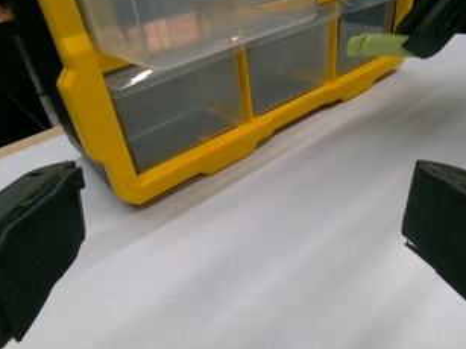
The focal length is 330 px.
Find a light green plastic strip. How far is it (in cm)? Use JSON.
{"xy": [371, 44], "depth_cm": 23.3}
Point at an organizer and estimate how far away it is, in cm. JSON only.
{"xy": [164, 123], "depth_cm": 25.7}
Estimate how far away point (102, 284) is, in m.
0.206
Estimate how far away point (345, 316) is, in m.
0.168
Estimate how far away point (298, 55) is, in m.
0.320
